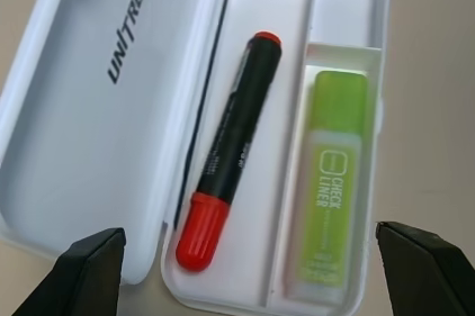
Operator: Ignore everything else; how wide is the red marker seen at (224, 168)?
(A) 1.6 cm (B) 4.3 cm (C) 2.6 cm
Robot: A
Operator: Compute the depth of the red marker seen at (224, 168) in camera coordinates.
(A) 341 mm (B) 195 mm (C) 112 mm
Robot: B
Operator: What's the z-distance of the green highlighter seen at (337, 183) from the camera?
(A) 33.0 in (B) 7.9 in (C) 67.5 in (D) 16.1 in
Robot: B
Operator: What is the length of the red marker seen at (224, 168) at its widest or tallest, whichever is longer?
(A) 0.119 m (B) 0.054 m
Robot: A
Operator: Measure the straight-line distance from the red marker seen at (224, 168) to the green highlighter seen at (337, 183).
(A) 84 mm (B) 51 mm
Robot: B
